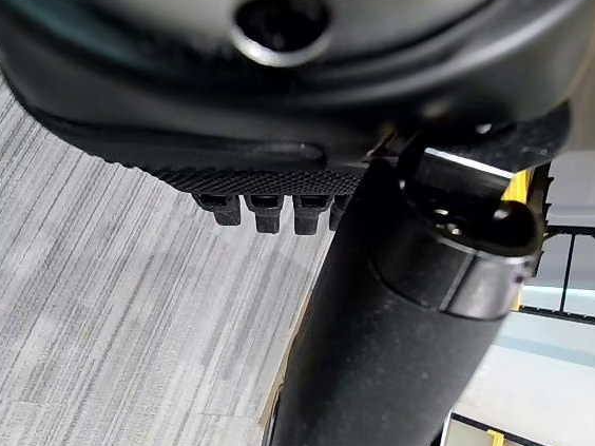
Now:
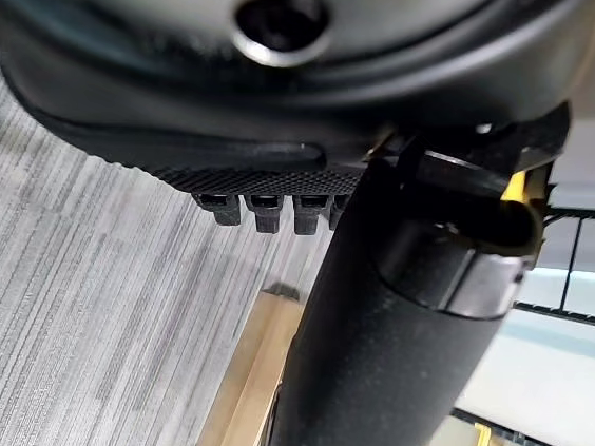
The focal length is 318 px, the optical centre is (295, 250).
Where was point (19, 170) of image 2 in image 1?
hidden
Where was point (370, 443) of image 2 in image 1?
on the gripper
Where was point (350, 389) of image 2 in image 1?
on the gripper
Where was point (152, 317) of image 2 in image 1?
[239, 302]
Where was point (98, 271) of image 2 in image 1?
[212, 261]
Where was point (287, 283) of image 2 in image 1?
hidden
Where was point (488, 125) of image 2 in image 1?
on the gripper
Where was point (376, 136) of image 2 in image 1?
on the gripper
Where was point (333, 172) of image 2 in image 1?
on the gripper
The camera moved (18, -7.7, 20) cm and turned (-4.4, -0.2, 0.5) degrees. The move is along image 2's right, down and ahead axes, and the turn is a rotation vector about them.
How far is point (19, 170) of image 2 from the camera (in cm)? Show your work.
In image 1: hidden, so can't triangulate
Depth ≈ 51.8 cm
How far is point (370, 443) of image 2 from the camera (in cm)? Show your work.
In image 1: it moves with the camera, so can't triangulate
Depth ≈ 8.5 cm
